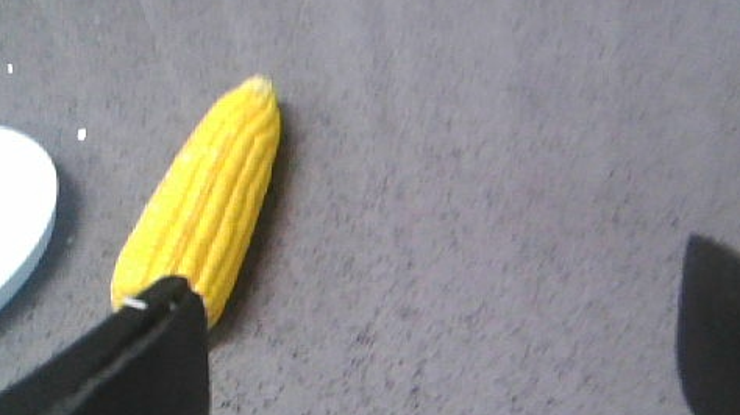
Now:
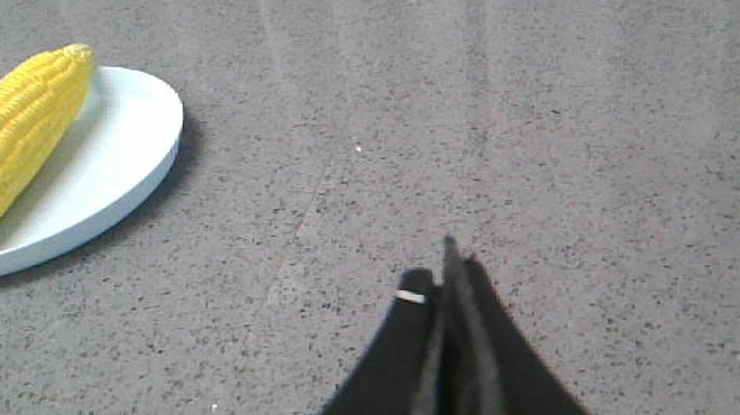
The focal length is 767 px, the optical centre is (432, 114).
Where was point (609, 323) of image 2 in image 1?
[513, 402]
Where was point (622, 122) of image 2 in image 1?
[521, 163]
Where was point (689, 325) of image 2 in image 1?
[590, 398]
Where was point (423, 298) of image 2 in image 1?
on the gripper
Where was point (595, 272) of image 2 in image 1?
[498, 342]
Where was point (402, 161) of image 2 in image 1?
[299, 220]
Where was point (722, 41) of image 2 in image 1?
[615, 63]
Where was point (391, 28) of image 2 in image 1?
[283, 55]
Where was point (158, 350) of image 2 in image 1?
out of view
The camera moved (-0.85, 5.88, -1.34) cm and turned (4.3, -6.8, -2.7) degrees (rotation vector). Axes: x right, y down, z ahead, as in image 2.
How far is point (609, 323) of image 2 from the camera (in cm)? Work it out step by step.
In image 1: (513, 402)
Lens distortion: small
Corrected for the turn = (513, 402) rotated by (-4.3, 6.8, 2.7) degrees = (595, 482)
Shift in y = 482 − 323 = 159 px
Pixels from centre = 482 − 114 = 368 px
Depth = (focal length × move down − pixels from centre × move ahead) ÷ shift = (767 × 5.88 − 368 × (-1.34)) ÷ 159 = (4509.96 − (-493.12)) ÷ 159 = 5003.08 ÷ 159 = 31.5 cm
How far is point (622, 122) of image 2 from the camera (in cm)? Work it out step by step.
In image 1: (521, 163)
Lens distortion: small
Corrected for the turn = (521, 163) rotated by (-4.3, 6.8, 2.7) degrees = (612, 229)
Shift in y = 229 − 122 = 107 px
Pixels from centre = 229 − 114 = 115 px
Depth = (focal length × move down − pixels from centre × move ahead) ÷ shift = (767 × 5.88 − 115 × (-1.34)) ÷ 107 = (4509.96 − (-154.1)) ÷ 107 = 4664.06 ÷ 107 = 43.6 cm
